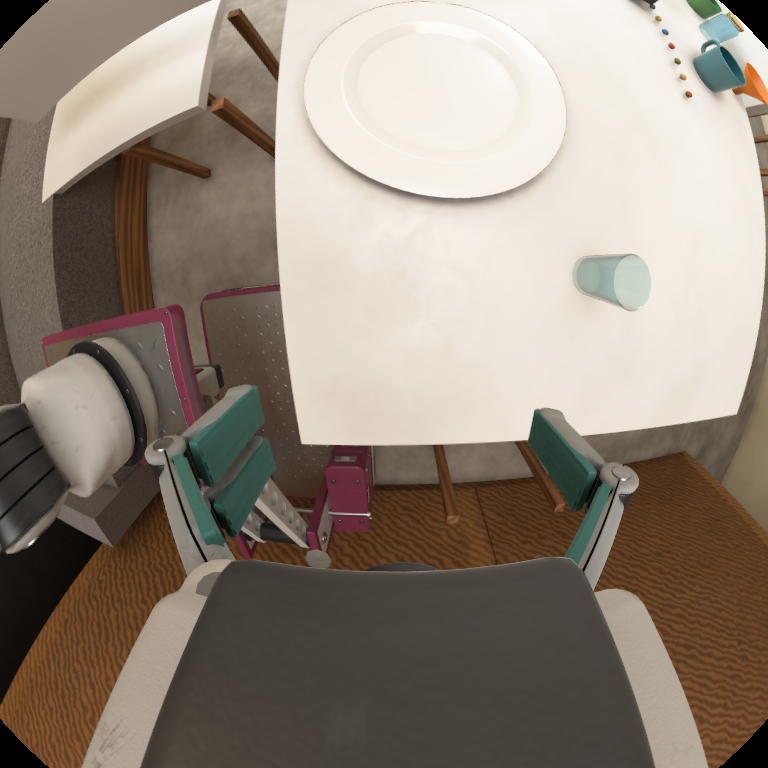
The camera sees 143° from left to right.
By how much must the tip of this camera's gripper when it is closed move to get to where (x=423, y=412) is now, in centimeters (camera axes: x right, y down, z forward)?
(4.4, 1.6, 25.7)

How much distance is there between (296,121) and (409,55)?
0.161m

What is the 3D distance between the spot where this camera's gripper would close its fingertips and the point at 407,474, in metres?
1.268

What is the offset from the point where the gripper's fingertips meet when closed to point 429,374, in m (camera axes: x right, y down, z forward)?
(0.049, -0.031, 0.237)

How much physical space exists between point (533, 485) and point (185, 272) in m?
1.782

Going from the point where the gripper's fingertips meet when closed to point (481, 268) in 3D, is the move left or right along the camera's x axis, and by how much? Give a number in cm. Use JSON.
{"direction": "right", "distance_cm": 10.4}

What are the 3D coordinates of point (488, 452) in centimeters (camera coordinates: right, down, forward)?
(46.1, 30.2, 127.8)

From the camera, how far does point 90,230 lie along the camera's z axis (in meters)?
0.648

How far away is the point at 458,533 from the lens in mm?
1044

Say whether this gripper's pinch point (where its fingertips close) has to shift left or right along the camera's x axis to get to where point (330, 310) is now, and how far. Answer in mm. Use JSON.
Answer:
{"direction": "left", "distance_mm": 68}

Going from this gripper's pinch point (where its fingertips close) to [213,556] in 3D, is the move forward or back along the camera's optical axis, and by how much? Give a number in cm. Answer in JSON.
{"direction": "back", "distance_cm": 8.2}

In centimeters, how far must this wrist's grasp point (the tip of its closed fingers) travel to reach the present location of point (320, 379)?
26.1

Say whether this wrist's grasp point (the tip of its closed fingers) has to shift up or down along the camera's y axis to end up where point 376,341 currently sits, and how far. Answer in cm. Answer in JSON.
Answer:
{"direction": "up", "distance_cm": 7.0}

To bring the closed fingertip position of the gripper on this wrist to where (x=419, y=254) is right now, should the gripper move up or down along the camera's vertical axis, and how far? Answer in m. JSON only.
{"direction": "up", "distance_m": 0.162}

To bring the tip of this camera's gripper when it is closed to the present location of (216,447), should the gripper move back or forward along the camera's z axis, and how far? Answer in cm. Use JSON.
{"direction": "back", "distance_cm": 3.9}

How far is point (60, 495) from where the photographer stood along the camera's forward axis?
0.524 feet

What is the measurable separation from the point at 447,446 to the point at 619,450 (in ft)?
3.218

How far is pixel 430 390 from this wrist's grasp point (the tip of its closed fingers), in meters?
0.251

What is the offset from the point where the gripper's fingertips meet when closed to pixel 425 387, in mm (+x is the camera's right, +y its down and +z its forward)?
(45, -16, 244)

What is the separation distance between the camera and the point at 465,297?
1.088 feet
